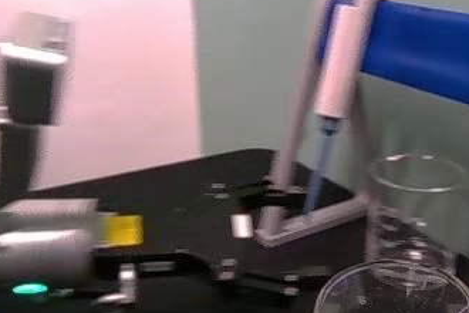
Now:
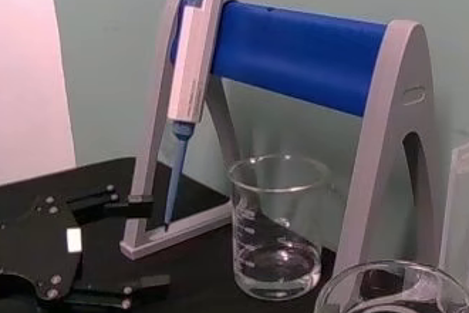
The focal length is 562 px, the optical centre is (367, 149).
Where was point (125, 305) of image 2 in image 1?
[290, 292]
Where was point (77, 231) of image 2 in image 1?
[243, 217]
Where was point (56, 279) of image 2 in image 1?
[228, 262]
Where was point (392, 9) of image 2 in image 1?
out of view
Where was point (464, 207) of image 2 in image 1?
out of view
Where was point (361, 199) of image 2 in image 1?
out of view
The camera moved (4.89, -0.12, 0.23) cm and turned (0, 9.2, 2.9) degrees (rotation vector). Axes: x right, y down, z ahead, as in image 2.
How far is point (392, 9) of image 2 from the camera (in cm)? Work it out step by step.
Same point in image 1: out of view, so can't triangulate
Estimated depth ~ 49.8 cm
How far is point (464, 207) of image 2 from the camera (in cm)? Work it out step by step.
Same point in image 1: out of view, so can't triangulate
Estimated depth ~ 42.7 cm
